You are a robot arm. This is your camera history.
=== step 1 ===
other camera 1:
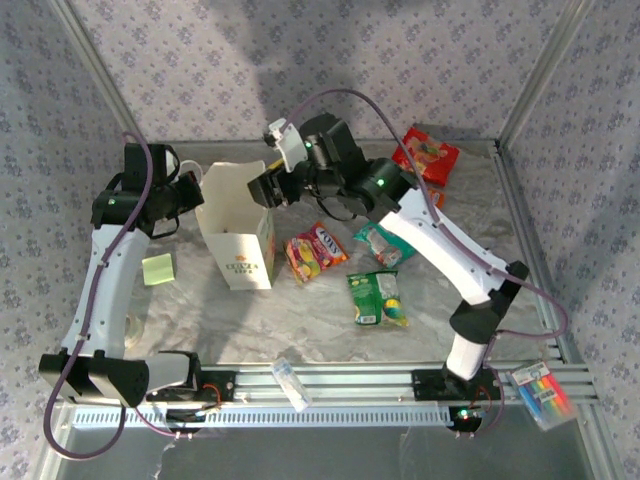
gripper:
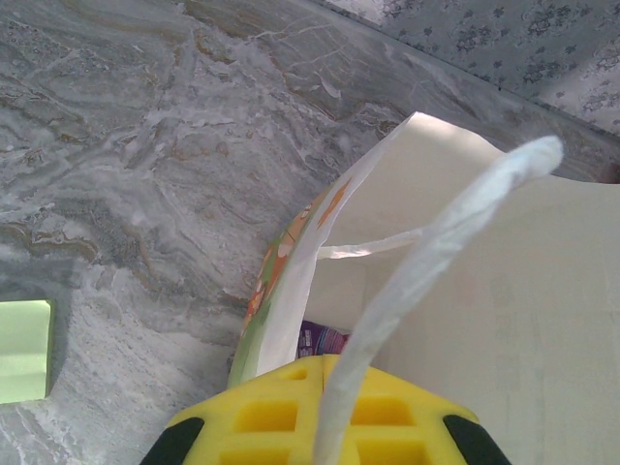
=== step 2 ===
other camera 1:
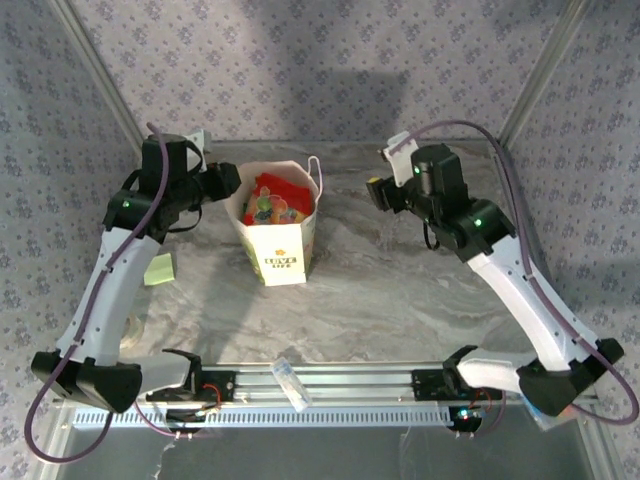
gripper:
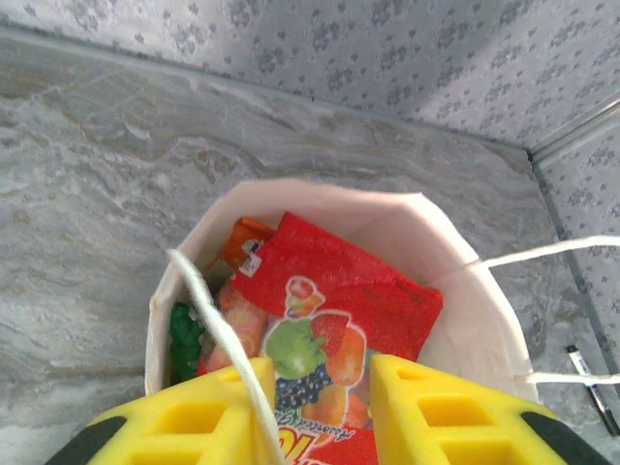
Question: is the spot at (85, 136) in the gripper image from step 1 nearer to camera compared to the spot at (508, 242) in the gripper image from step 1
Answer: no

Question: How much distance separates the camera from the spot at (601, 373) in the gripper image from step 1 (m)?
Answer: Estimated at 0.170 m.

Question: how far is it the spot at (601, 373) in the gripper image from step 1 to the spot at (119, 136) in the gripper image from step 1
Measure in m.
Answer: Around 0.408 m, point to point.

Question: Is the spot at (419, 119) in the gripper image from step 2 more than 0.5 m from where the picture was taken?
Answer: yes

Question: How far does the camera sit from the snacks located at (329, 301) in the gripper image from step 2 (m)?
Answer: 0.229 m from the camera.

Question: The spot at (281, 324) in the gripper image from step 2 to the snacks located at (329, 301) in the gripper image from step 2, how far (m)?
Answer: Somewhere around 0.032 m.

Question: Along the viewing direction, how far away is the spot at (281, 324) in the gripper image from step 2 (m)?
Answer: 0.219 m.

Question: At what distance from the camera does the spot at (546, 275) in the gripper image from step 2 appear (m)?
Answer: Roughly 0.693 m.

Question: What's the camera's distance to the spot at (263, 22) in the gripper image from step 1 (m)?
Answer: Around 0.450 m.

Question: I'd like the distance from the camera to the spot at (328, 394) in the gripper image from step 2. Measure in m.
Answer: Its depth is about 0.229 m.

